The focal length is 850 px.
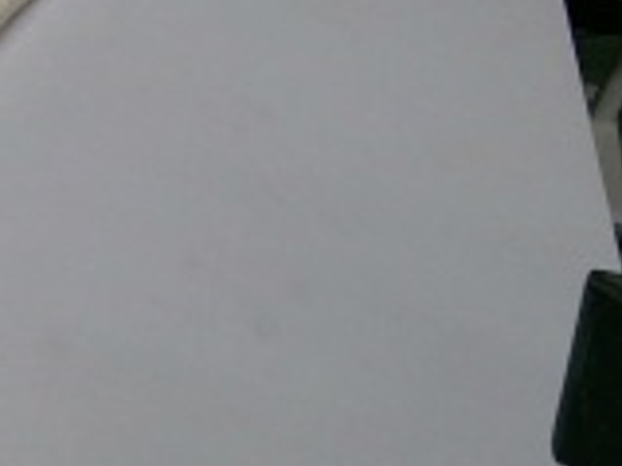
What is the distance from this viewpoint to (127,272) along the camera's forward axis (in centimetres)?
24.0

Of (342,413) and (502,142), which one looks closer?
(342,413)

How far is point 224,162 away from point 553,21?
198mm

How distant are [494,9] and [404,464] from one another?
26.7cm

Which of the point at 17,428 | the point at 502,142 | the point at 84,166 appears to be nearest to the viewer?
the point at 17,428

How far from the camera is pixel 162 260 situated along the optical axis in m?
0.25

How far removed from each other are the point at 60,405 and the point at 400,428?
8.4 cm

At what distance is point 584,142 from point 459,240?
0.283 feet

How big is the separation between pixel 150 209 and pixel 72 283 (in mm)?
42

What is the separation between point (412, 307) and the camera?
25.4cm

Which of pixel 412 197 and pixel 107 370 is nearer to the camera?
pixel 107 370

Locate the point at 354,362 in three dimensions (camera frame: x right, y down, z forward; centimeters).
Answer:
(1.0, 3.4, 23.2)

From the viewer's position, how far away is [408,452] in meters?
0.21

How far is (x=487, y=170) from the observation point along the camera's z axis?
12.42 inches

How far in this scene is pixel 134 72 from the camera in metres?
0.33

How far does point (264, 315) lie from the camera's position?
0.24 m

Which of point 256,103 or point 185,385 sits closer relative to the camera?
point 185,385

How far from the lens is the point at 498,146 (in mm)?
329

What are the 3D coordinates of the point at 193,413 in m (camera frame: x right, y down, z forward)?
(-0.029, 0.044, 0.208)

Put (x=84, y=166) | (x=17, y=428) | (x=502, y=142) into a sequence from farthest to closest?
(x=502, y=142) → (x=84, y=166) → (x=17, y=428)

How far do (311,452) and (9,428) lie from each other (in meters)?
0.07

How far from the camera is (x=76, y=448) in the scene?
0.19 meters

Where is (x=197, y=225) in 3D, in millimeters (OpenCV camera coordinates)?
(-35, -2, 263)
